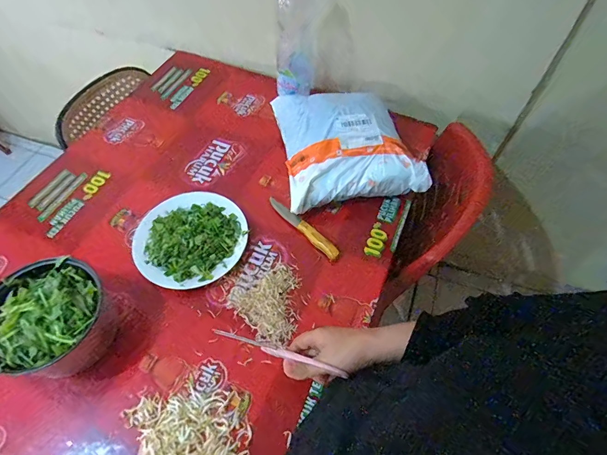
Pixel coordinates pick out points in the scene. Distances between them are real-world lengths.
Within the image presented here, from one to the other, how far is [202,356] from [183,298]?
0.381 ft

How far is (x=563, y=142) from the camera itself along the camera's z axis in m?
0.830

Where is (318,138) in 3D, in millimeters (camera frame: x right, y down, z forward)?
(33, -193, 770)

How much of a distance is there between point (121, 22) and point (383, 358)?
127.7cm

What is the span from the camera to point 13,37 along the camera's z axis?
128.7cm

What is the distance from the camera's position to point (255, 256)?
0.707 metres

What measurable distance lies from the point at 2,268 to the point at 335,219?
0.650m

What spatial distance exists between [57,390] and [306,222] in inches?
19.93

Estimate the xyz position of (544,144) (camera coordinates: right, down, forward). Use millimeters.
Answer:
(593, -205, 873)

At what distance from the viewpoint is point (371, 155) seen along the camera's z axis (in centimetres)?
72.1

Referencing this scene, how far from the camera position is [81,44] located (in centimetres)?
123.1

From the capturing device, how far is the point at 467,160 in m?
0.779

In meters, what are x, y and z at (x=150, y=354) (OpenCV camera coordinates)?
(-0.261, 0.217, 0.604)

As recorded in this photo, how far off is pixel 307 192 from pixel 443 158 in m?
0.349

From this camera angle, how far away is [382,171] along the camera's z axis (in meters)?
0.720

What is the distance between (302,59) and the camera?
0.866 meters

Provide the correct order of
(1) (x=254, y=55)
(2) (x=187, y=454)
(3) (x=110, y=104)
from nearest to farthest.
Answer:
(2) (x=187, y=454), (3) (x=110, y=104), (1) (x=254, y=55)

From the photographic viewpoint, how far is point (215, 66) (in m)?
1.041

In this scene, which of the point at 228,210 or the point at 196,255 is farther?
the point at 228,210

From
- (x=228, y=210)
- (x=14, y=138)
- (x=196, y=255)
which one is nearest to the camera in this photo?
(x=196, y=255)

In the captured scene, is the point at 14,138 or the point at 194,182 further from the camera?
the point at 14,138

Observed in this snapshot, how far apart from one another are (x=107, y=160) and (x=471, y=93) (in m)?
0.869

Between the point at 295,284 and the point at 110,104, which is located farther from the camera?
the point at 110,104
